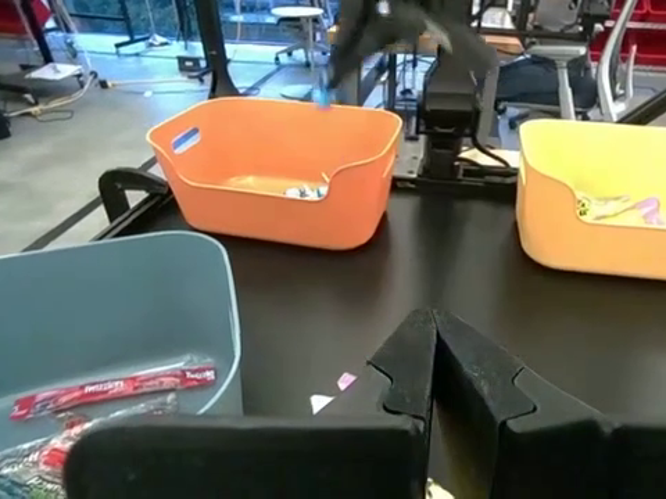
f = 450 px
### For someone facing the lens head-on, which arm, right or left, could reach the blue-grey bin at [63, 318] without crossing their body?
right

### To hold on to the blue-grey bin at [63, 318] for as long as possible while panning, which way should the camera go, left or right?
left

